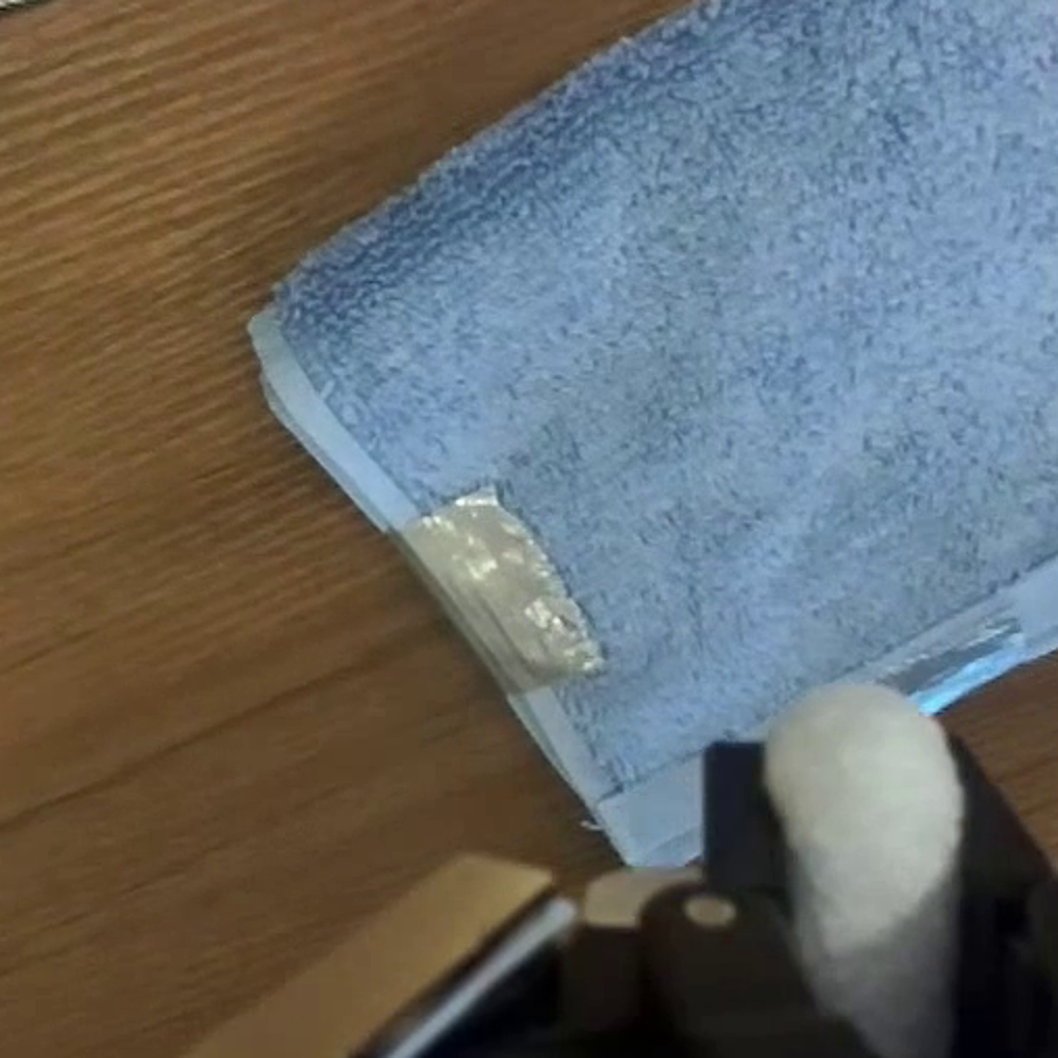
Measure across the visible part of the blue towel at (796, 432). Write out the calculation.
Real size ≈ 16.0 cm
Edges: (597, 59), (941, 704)
Size in pixels = √((941 - 597)² + (704 - 59)²) = 731 px
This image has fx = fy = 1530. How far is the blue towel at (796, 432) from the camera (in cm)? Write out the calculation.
Distance = focal length × real size / size in pixels = 1530 × 16.0 / 731 = 33.5 cm
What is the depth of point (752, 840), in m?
0.15
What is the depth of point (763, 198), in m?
0.30
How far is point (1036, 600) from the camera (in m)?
0.34
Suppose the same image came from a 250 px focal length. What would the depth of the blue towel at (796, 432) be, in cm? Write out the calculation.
Distance = focal length × real size / size in pixels = 250 × 16.0 / 731 = 5.5 cm
